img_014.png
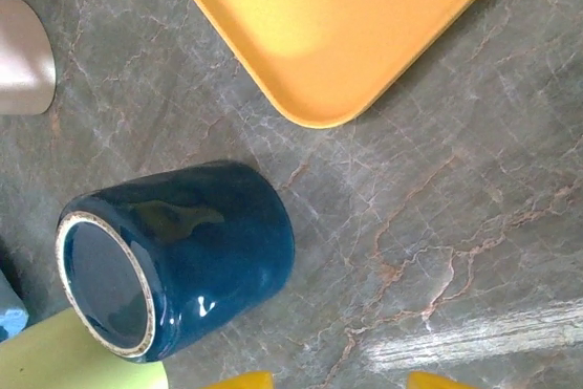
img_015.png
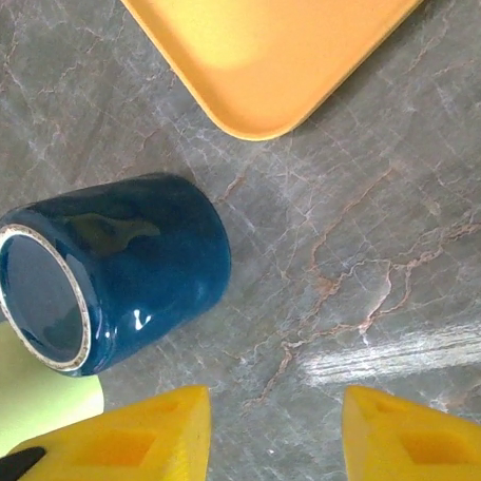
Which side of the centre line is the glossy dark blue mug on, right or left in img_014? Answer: left
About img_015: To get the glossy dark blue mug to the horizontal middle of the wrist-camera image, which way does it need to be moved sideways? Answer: right
